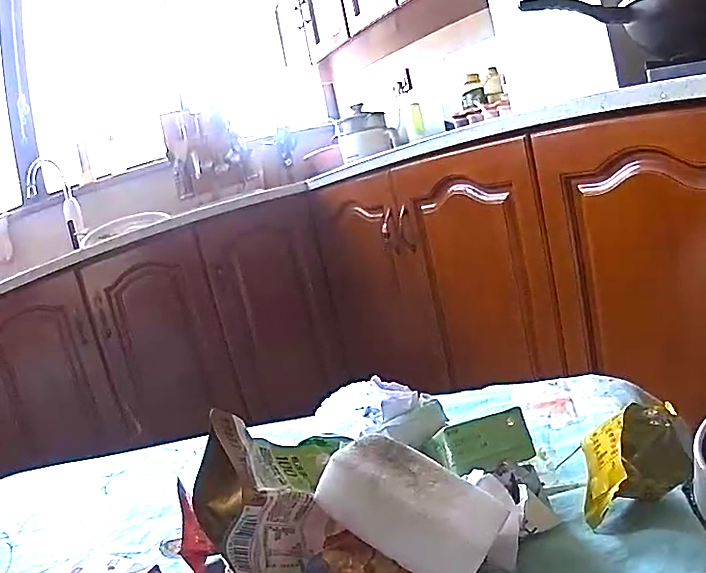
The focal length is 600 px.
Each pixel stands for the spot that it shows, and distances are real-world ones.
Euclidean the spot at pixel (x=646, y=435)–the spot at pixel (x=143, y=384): 1.56 meters
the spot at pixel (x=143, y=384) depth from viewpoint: 1.63 meters
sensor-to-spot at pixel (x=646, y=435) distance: 0.27 meters
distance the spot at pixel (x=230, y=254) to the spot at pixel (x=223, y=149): 0.52 meters
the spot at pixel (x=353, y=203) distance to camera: 1.61 meters
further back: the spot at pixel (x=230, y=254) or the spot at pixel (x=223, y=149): the spot at pixel (x=223, y=149)
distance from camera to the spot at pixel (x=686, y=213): 0.78 meters
